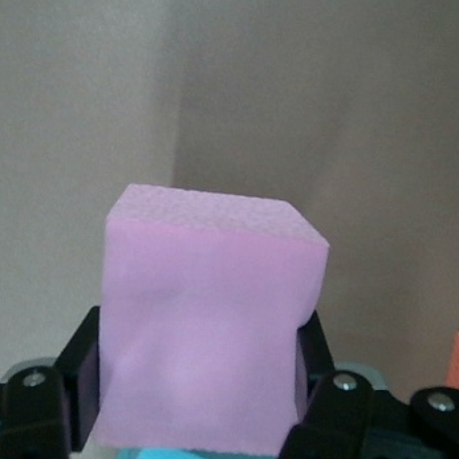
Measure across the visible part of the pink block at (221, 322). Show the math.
Physical span ≈ 5.1 cm
Endpoints: (101, 313), (298, 328)
Span in pixels = √((298 − 101)² + (328 − 313)²) = 198 px
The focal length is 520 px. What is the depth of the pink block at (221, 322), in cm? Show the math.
Distance = focal length × physical span ÷ span in pixels = 520 × 5.1 ÷ 198 = 13.4 cm
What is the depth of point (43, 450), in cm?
8.5
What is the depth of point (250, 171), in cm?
24.1
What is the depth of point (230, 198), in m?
0.177
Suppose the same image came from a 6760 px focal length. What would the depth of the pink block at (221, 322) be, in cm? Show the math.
Distance = focal length × physical span ÷ span in pixels = 6760 × 5.1 ÷ 198 = 174.1 cm
